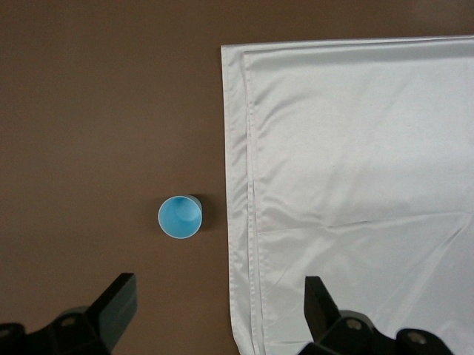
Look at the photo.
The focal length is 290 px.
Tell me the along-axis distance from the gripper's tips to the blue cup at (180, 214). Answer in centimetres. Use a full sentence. The fingertips would draw even with the blue cup at (180, 214) after a forward move of 42.0cm.
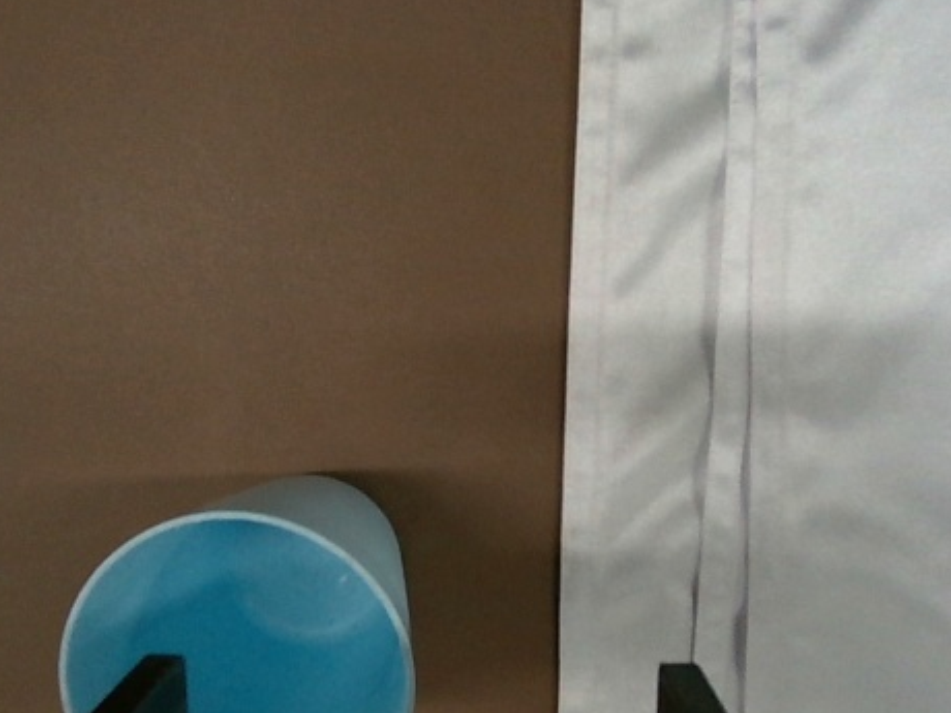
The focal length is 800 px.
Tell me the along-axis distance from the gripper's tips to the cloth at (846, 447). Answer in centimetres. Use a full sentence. The fingertips would draw even with the cloth at (846, 447) after a forward move of 8.7cm.
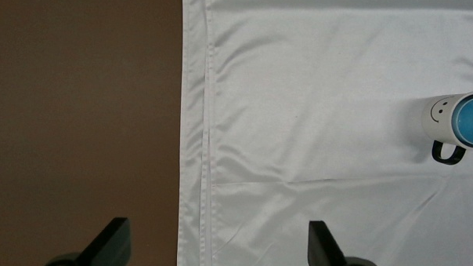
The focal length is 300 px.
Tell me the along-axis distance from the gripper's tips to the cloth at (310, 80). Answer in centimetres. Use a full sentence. The fingertips would draw even with the cloth at (310, 80) after a forward move of 40.9cm.
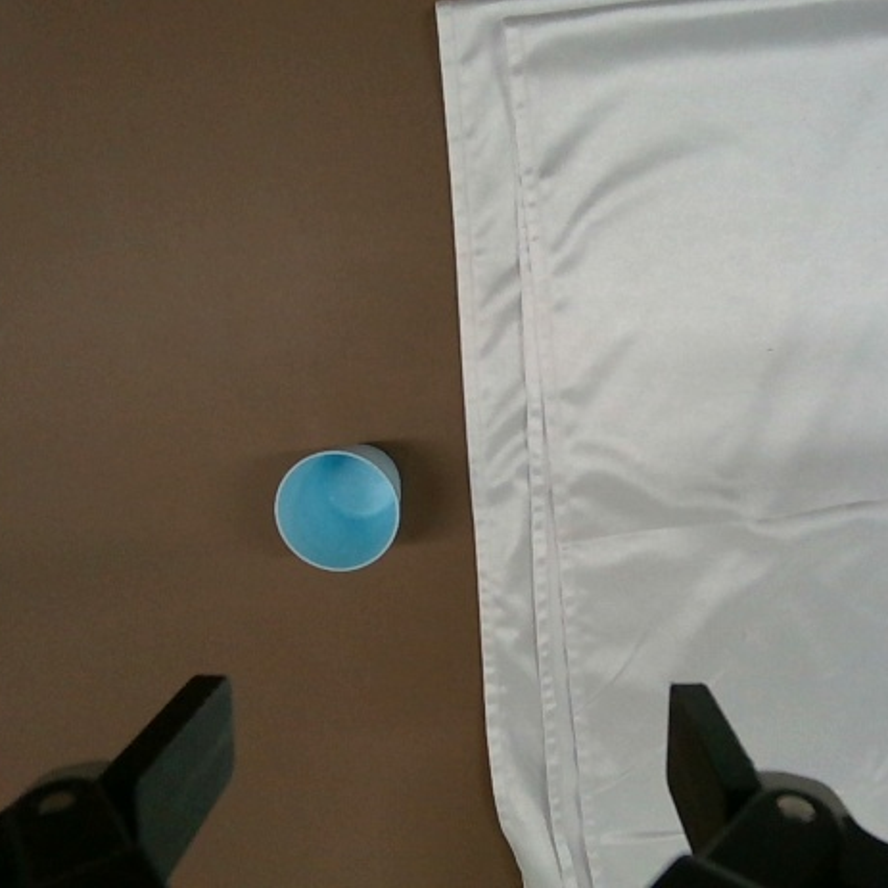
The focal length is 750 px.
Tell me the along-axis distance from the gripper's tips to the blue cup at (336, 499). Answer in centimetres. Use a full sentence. The fingertips would draw even with the blue cup at (336, 499) after a forward move of 37.6cm.
